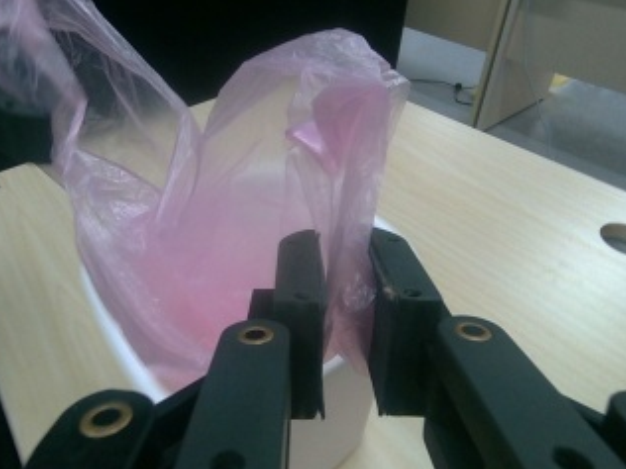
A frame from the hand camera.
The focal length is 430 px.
1. The point at x=500, y=349 is how far from the bin at x=339, y=390? No need to be exact.
Roughly 6 inches.
2. What is the distance between the camera and the point at x=537, y=46? No need to be exact.
Looks like 62 inches.
3. Taking the point at x=391, y=329 as the reference, how far behind it is the bin at x=339, y=390 in depth? No need to be exact.
My estimate is 6 inches.
4. quick q: the point at x=399, y=258 under 2 inches from the cam?
No.
